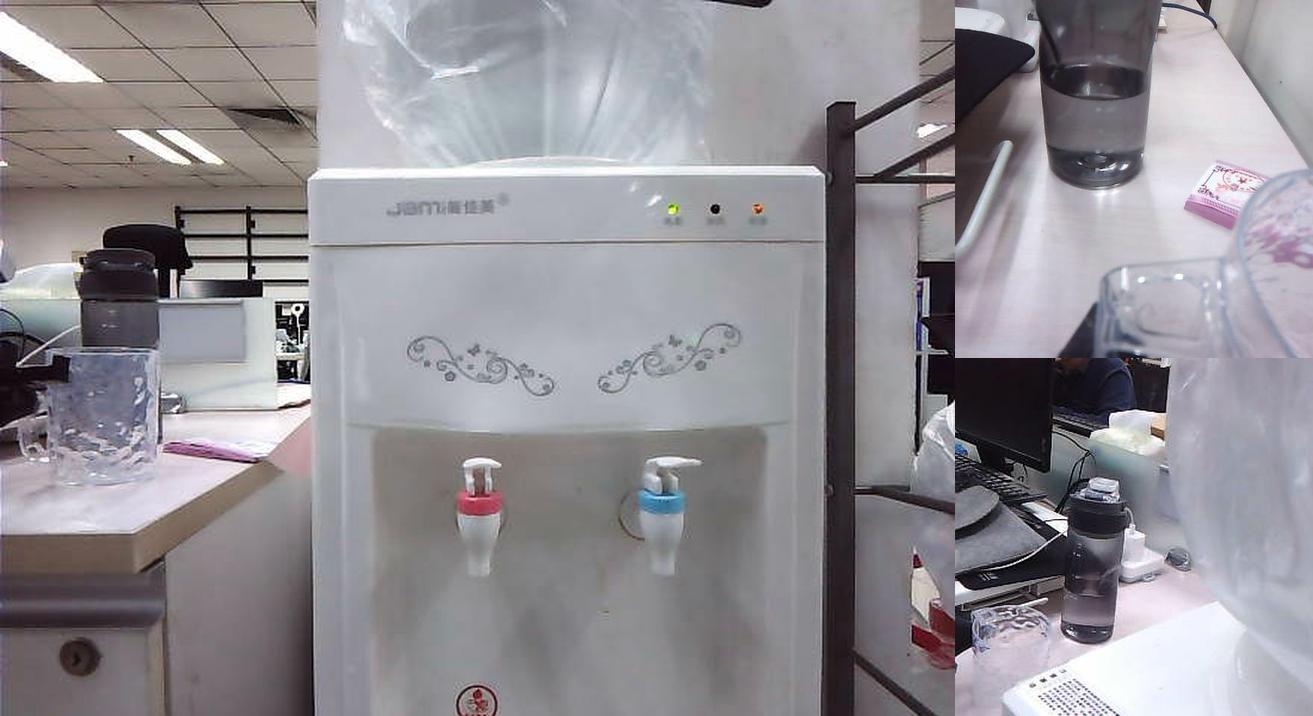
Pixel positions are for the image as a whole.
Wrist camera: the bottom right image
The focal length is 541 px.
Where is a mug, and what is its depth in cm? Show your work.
Pixel: (1008, 650)
Opposite edges: (974, 662), (1047, 662)
Span in pixels = 1047 - 974 = 73 px
Real span ~ 7.0 cm
Distance = focal length * real span / span in pixels = 541 * 7.0 / 73 = 51.9 cm
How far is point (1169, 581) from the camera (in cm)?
88.6
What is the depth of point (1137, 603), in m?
0.807
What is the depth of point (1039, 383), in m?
0.822
